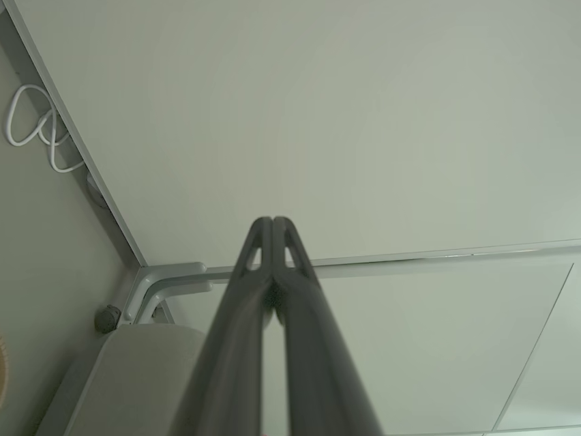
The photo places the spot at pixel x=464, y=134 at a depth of 68.6 cm.
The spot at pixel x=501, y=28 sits 56.4 cm from the camera.
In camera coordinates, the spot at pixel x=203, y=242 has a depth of 85.8 cm.
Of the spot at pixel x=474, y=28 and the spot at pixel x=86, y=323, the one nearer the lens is the spot at pixel x=474, y=28.
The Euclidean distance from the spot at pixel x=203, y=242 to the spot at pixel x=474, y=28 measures 73.5 cm.
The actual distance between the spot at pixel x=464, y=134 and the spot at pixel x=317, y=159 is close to 30.7 cm.
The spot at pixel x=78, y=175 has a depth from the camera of 77.2 cm.
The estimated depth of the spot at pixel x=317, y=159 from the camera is 71.6 cm.
